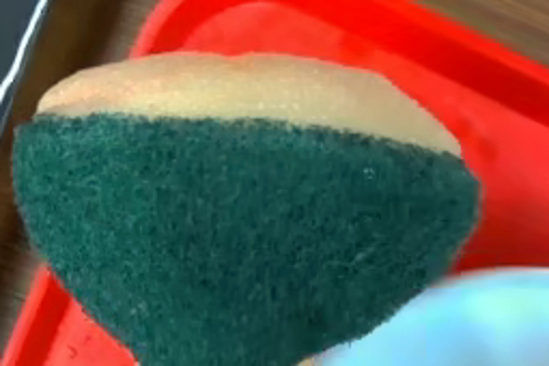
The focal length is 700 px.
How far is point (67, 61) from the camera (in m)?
0.236
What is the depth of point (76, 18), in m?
0.236
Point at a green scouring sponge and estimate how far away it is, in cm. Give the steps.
Pixel: (246, 190)
Endpoints: (114, 333), (456, 156)
Apparent size = sqrt((456 - 114)^2 + (333 - 156)^2) = 385 px
Actual size ≈ 4.2 cm
Depth = focal length * actual size / apparent size = 700 * 4.2 / 385 = 7.6 cm
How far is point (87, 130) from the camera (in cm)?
7.3
